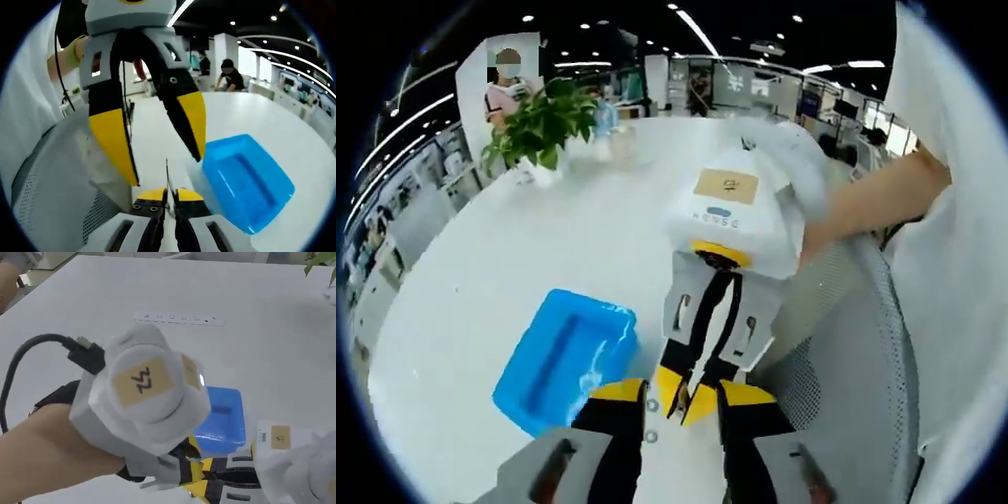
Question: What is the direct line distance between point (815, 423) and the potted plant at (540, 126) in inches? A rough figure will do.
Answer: 30 inches.

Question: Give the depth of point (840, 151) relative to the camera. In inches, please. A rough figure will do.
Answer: 90 inches.

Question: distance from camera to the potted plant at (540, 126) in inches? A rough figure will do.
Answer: 15 inches.

